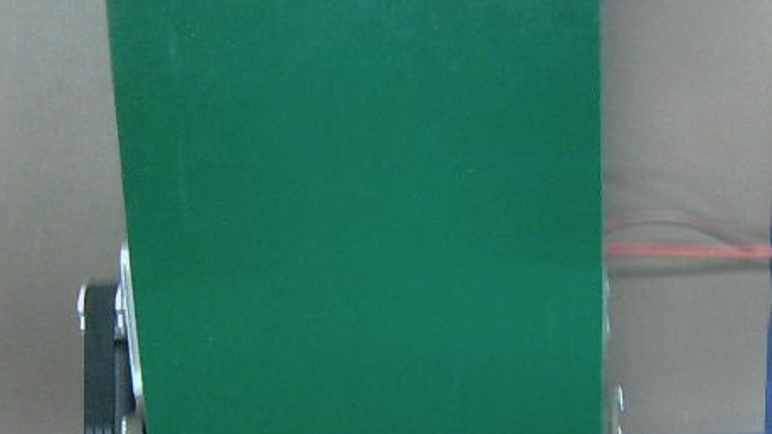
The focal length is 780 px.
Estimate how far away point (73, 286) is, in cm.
31.0
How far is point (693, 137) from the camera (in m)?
0.327
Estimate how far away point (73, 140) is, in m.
0.301
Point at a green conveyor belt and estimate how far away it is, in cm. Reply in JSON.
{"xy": [359, 84], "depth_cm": 24.0}
